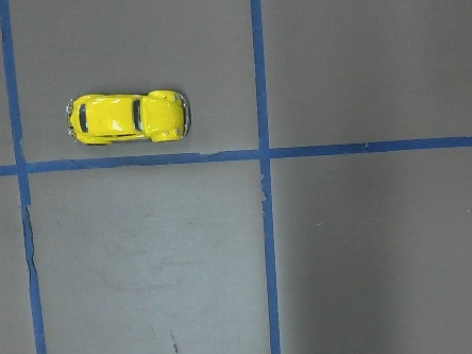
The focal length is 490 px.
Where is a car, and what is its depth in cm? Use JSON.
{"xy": [101, 119], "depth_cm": 44.7}
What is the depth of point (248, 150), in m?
0.489
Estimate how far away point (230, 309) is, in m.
0.507
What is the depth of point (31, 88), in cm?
47.9
